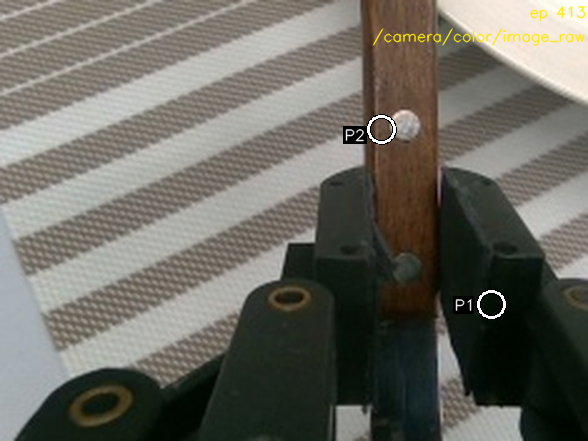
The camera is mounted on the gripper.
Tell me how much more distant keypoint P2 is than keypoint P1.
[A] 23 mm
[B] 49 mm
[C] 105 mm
A
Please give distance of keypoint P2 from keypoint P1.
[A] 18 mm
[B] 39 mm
B
